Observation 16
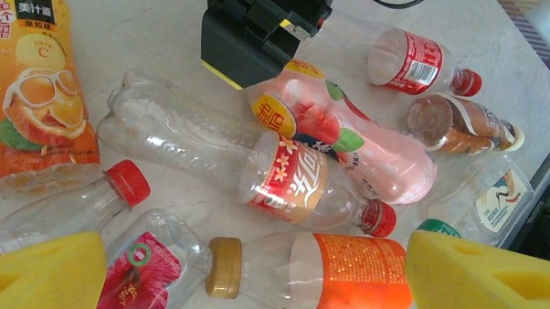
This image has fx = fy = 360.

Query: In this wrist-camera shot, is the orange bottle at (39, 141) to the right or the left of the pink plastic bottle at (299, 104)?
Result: left
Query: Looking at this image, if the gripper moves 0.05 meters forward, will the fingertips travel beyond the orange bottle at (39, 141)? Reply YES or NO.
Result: NO
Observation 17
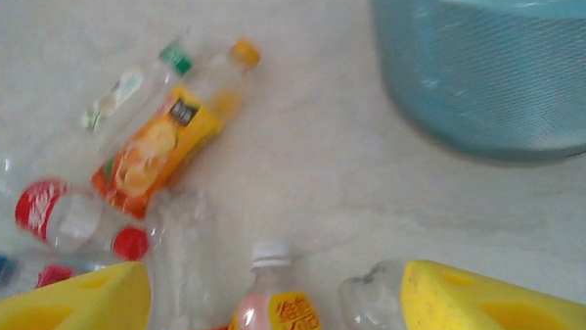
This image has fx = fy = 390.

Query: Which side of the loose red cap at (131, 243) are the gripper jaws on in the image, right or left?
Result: right
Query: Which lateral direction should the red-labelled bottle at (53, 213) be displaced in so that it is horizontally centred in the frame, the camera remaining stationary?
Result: right
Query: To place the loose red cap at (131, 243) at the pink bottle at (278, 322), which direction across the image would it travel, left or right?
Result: right
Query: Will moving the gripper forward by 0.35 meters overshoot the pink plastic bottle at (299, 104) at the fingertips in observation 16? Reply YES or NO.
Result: YES
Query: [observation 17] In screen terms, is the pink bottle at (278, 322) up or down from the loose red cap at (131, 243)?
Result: down
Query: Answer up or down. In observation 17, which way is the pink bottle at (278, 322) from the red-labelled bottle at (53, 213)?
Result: down
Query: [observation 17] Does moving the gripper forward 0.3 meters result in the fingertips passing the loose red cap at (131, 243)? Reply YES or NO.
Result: YES
